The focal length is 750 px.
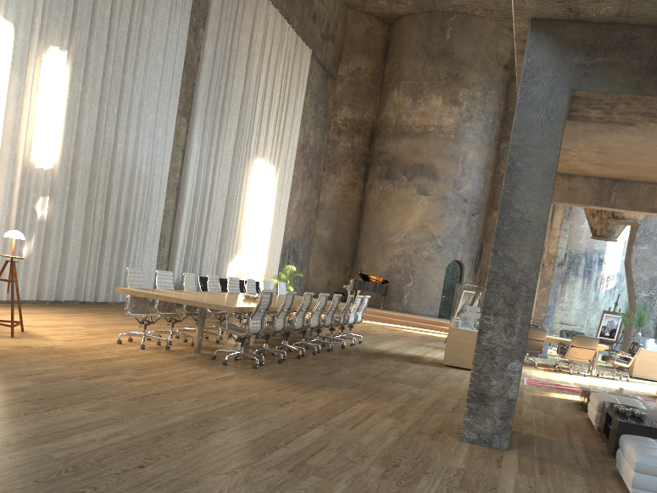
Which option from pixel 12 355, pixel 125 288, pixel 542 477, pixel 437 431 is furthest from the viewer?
pixel 125 288

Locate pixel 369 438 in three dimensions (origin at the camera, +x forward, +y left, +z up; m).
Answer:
(6.26, -0.35, -1.64)

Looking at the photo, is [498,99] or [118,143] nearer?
[118,143]

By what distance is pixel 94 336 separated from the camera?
1022 cm

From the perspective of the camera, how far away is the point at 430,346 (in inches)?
699

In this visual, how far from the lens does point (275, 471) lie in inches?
188

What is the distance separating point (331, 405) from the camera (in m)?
7.61

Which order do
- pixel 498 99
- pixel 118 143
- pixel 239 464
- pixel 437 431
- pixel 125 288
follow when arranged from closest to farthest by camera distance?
pixel 239 464 → pixel 437 431 → pixel 125 288 → pixel 118 143 → pixel 498 99

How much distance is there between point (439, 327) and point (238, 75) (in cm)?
1072

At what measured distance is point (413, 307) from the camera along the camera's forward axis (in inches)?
1108

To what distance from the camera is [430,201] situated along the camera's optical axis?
92.9 feet

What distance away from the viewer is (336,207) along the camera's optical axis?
2987cm

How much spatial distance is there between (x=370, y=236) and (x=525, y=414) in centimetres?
2058

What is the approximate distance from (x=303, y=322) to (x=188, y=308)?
1795mm

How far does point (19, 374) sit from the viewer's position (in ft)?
22.1

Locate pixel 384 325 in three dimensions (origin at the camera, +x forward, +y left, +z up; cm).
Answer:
(2381, -180, -254)

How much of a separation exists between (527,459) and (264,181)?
1774cm

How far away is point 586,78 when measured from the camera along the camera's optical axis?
22.1ft

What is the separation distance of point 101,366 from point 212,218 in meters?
12.3

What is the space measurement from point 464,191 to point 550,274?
9.09m

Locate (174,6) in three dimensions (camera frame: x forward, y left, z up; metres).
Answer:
(16.82, 3.34, 5.15)

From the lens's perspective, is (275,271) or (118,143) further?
(275,271)

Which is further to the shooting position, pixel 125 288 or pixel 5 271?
pixel 5 271
